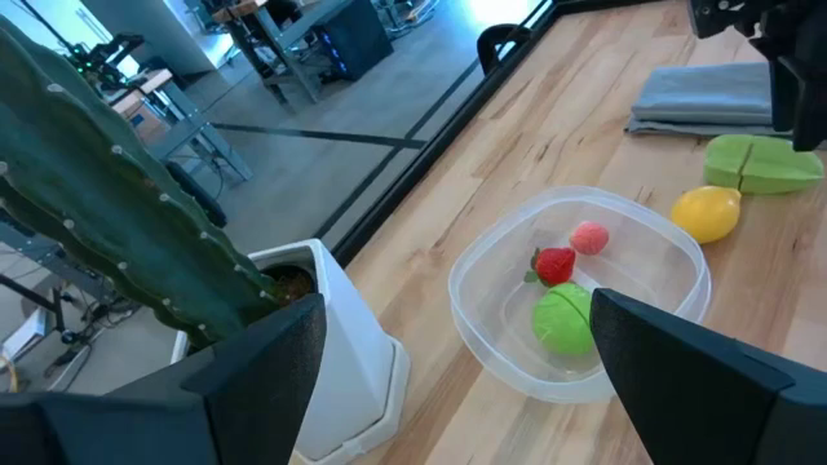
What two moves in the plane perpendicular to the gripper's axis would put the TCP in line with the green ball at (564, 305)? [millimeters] Right: 97mm and down: 97mm
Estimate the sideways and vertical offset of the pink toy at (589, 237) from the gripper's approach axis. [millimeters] Right: 140mm and down: 70mm
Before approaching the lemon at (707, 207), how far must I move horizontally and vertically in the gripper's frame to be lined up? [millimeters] Right: 214mm and down: 33mm
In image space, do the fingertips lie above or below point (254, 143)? Below
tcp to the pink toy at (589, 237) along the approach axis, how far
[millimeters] 248mm
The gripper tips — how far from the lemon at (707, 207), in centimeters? 30.5cm
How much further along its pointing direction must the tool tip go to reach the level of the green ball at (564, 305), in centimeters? 17.4cm
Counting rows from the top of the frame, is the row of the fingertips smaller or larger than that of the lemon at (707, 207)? Larger
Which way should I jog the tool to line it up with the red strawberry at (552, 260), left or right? Right
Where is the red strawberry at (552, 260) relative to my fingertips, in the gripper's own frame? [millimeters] Right: 103mm, down: 84mm and forward: 229mm
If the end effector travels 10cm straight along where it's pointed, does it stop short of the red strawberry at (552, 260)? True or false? True
